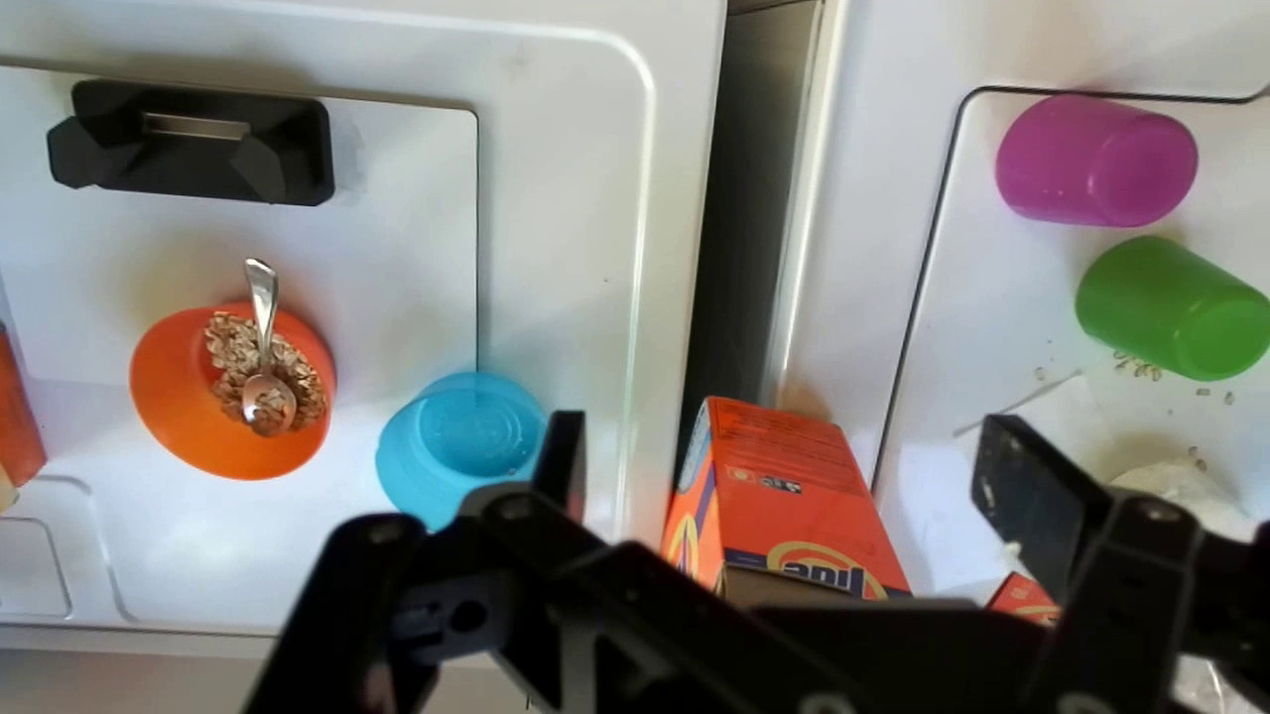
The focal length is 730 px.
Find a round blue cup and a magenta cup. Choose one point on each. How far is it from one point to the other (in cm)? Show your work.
Round blue cup: pixel (460, 439), depth ≈ 52.3 cm
Magenta cup: pixel (1095, 157), depth ≈ 37.6 cm
Gap across the image ≈ 39.9 cm
Depth gap = 52.3 - 37.6 = 14.7 cm
Straight-line distance = sqrt(gap across the image^2 + depth gap^2) = sqrt(39.9^2 + 14.7^2) = 42.5 cm
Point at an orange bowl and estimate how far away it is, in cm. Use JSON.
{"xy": [174, 375], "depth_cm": 47.1}
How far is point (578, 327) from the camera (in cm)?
49.2
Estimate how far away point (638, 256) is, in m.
0.473
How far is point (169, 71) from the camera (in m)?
0.426
